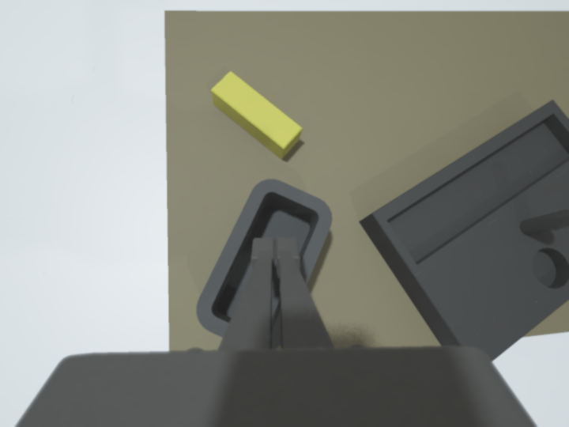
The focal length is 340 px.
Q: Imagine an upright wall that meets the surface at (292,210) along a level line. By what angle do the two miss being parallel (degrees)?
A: 1 deg
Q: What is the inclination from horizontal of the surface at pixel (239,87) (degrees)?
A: 0 deg
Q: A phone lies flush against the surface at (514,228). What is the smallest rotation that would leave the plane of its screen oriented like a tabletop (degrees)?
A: 0 deg
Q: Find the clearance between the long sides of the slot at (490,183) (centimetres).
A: 3.0 centimetres
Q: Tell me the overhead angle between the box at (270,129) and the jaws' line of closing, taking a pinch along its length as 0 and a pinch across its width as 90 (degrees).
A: 40 deg
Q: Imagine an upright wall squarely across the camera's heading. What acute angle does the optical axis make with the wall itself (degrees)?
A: 14 deg
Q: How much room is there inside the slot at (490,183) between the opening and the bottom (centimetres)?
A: 0.9 centimetres
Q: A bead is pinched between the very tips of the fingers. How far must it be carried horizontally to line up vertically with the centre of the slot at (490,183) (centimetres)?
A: 14.1 centimetres
